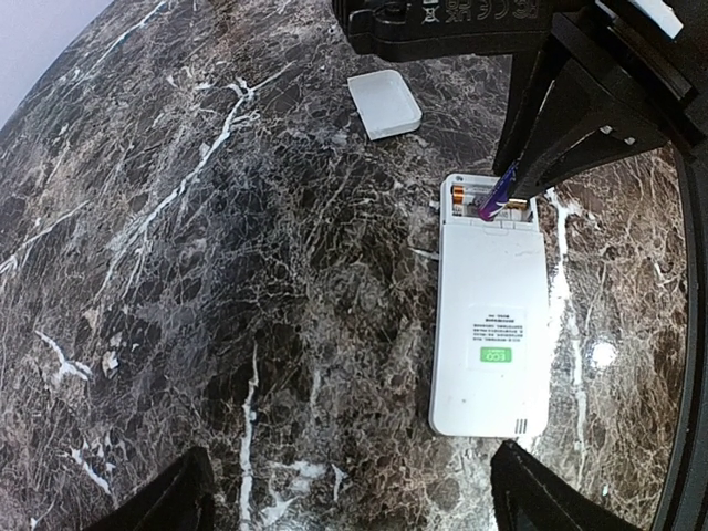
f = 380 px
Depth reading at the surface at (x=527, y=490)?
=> approx. 70 mm
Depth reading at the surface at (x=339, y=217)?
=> approx. 213 mm
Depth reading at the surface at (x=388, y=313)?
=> approx. 189 mm
